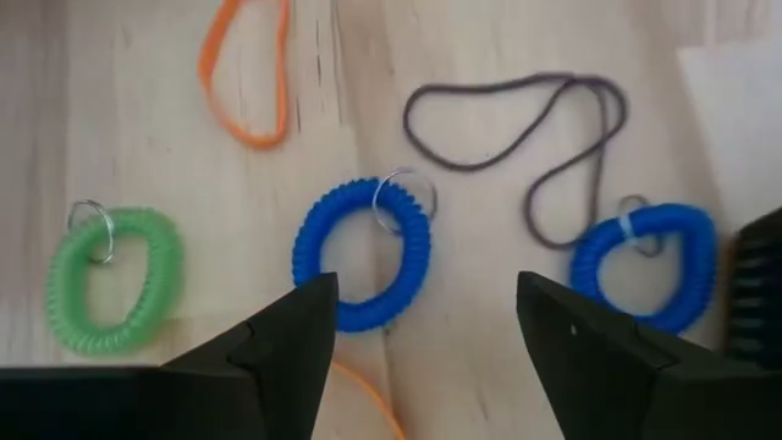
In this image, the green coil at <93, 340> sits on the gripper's left.
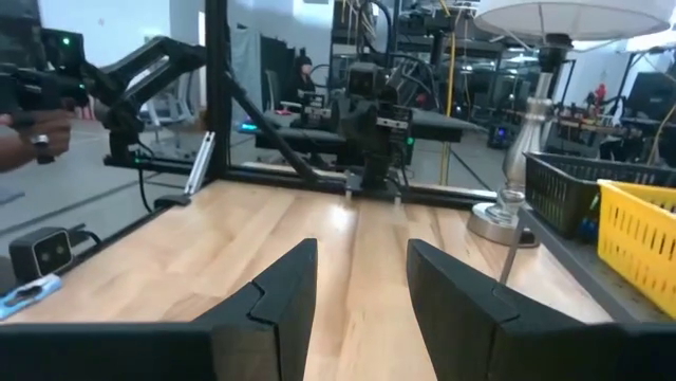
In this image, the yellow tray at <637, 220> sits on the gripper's right.
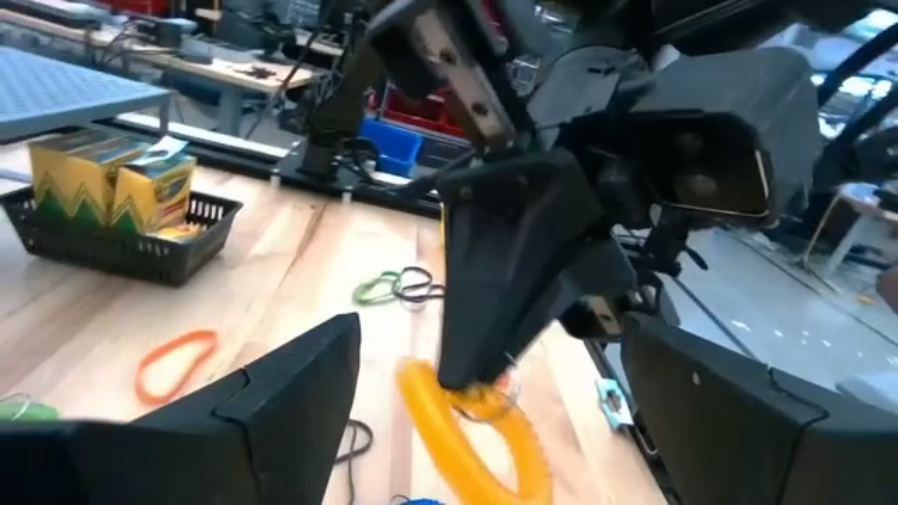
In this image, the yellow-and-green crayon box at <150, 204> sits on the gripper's left.
